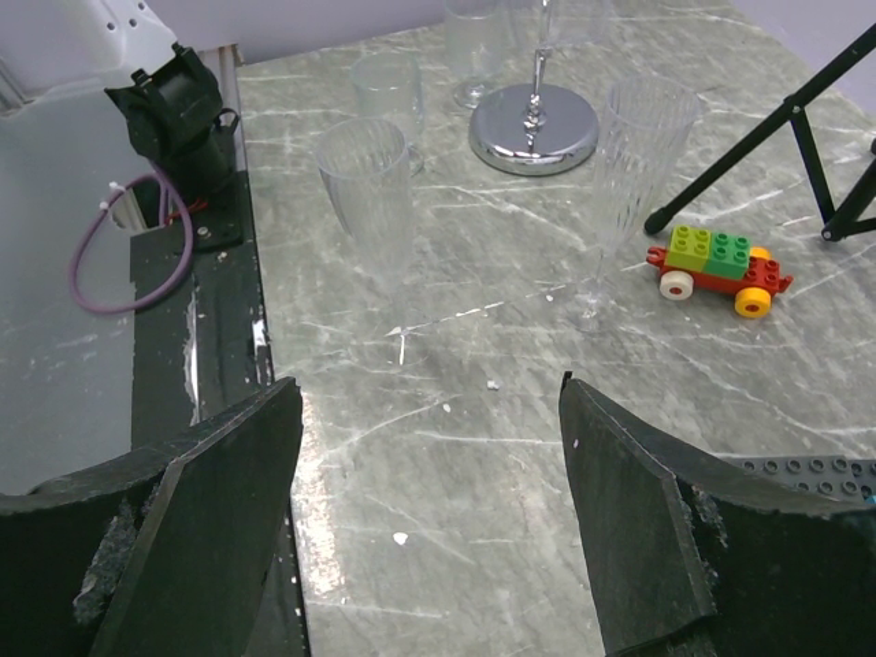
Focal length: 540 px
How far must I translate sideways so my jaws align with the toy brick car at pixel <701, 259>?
21.8 centimetres to the right
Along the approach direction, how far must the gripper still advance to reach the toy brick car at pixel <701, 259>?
25.4 centimetres
